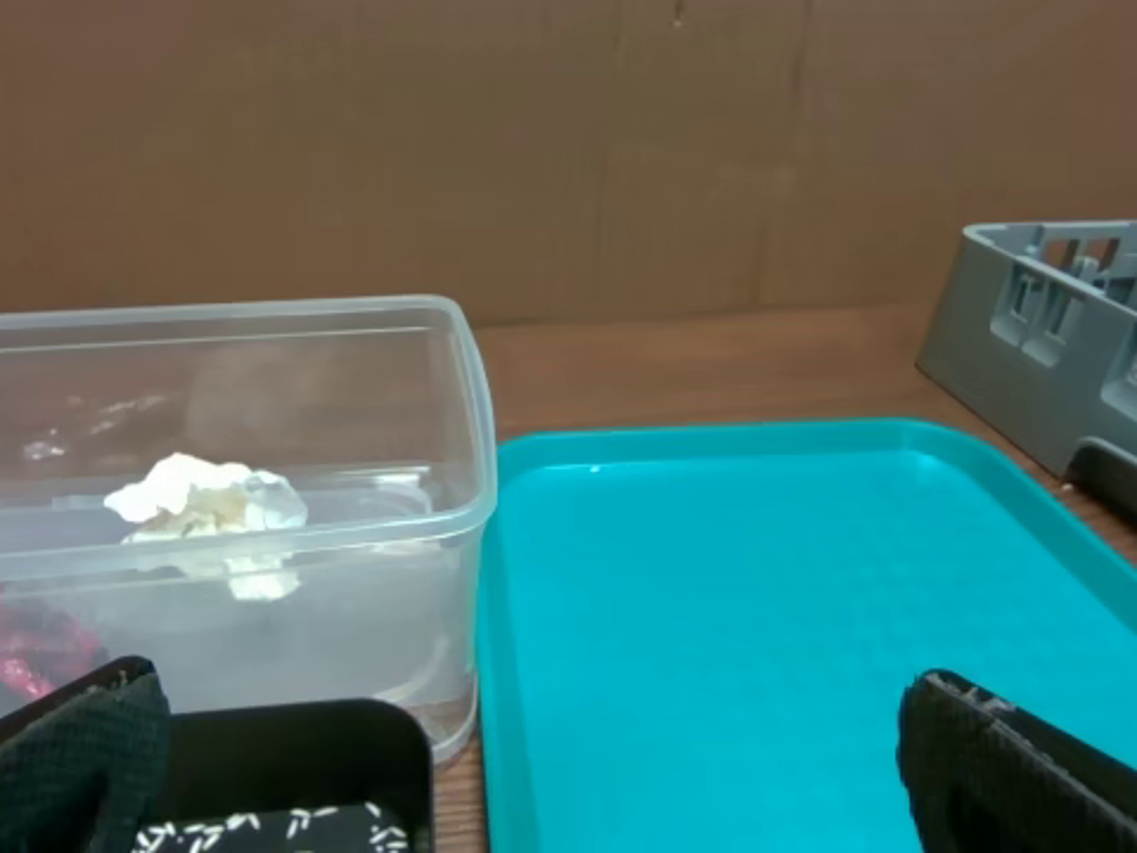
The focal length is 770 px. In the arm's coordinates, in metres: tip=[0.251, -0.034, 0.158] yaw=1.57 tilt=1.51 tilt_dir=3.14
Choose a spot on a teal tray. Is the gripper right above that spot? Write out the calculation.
Teal tray: pixel (742, 569)
Spot straight below the gripper: below the image
Error right in the image ≈ 0.103 m
Error up in the image ≈ 0.219 m
Image right, in the arm's axes = (cos(yaw), sin(yaw)) = (cos(1.57), sin(1.57)) = (0.001, 1.000)
Image up, in the arm's axes = (-sin(yaw), cos(yaw)) = (-1.000, 0.001)
Move = error right × image right + error up × image up = 0.103 × (0.001, 1.000) + 0.219 × (-1.000, 0.001) = (-0.219, 0.103) m
Target = tip + move = (0.251, -0.034) + (-0.219, 0.103) = (0.032, 0.069) m
Length of the move = √((-0.219)² + 0.103²) = 0.242 m
Lined up (within 0.02 m)? 0.242 ≥ 0.02, so no
